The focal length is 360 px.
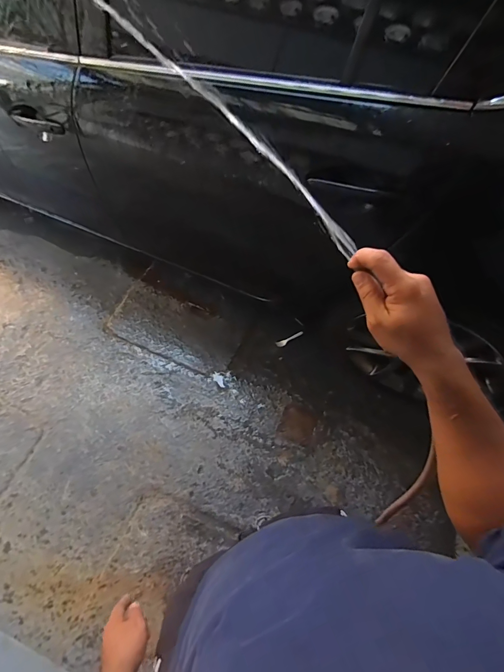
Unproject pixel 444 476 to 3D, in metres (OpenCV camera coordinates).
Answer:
(0.210, 0.154, 0.398)

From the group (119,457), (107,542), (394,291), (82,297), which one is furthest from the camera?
(82,297)

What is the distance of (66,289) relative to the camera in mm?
1756

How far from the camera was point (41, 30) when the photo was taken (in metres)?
0.965

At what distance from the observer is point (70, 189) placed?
154.4cm

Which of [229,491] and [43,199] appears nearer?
[229,491]

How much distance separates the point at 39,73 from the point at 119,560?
1.517 m

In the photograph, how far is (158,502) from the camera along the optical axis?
1.313 m

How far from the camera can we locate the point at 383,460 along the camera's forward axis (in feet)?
4.528

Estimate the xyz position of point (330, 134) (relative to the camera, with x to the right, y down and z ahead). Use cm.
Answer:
(18.5, -47.6, 85.8)

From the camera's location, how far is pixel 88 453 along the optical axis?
1395 mm

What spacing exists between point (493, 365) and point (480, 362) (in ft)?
0.163

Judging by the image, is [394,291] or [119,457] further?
[119,457]

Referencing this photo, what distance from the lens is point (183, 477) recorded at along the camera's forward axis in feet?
4.442

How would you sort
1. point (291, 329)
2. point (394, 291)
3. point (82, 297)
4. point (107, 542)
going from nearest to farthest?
1. point (394, 291)
2. point (107, 542)
3. point (291, 329)
4. point (82, 297)

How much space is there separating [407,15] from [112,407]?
1.954 m

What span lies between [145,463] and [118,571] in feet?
1.130

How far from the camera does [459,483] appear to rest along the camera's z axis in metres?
0.387

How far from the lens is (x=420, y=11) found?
139.4cm

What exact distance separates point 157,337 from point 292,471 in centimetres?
79.7

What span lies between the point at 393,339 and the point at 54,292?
1.775 metres

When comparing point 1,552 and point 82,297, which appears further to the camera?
point 82,297

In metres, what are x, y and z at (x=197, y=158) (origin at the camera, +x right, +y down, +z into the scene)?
(-0.219, -0.714, 1.460)
